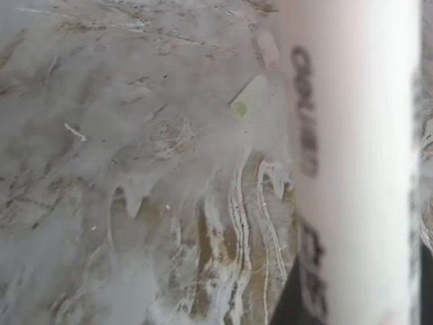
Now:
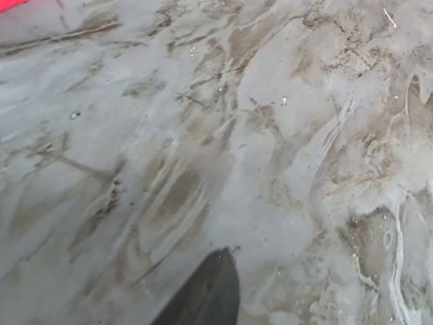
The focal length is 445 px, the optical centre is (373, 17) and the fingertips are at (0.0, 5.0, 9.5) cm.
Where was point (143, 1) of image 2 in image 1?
out of view
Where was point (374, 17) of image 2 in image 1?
[51, 140]
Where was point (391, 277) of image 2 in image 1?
out of view
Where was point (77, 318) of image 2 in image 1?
out of view
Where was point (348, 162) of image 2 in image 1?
out of view
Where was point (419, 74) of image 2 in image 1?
[124, 183]
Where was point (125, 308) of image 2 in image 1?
out of view
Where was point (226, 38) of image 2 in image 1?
out of view
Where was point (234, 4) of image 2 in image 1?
out of view
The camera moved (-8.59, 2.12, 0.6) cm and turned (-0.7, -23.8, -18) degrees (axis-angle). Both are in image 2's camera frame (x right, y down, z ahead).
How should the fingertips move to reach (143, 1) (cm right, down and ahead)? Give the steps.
Match in image 1: out of view, so can't triangulate
Depth by eye ≈ 26.0 cm
Right of the camera = (x − centre x) × depth ÷ focal length = (143 − 373) × 26.0 ÷ 445 = -13.4 cm
Down from the camera = (y − centre y) × depth ÷ focal length = (1 − 17) × 26.0 ÷ 445 = -0.9 cm
Offset = (right, down, depth) − fingertips = (-13.4, -0.9, 26.0) − (0.0, 5.0, 9.5) = (-13.4, -5.9, 16.5) cm
Between the fingers? no
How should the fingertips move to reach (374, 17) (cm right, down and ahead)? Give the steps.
Match in image 1: (51, 140)
Lens distortion: small
Corrected for the turn = (51, 140) rotated by (0.7, 23.8, 18) degrees = (260, 52)
Shift in x = 260 − 374 = -114 px
Pixels from centre = 260 − 373 = -113 px
Depth = (focal length × move right − pixels from centre × move ahead) ÷ shift = (445 × (-8.59) − (-113) × 0.6) ÷ (-114) = (-3822.55 − (-67.8)) ÷ (-114) = -3754.75 ÷ (-114) = 32.9 cm
Right of the camera = (x − centre x) × depth ÷ focal length = (374 − 373) × 32.9 ÷ 445 = 0.1 cm
Down from the camera = (y − centre y) × depth ÷ focal length = (17 − 17) × 32.9 ÷ 445 = 0.0 cm
Offset = (right, down, depth) − fingertips = (0.1, 0.0, 32.9) − (0.0, 5.0, 9.5) = (0.1, -5.0, 23.4) cm
Between the fingers? no
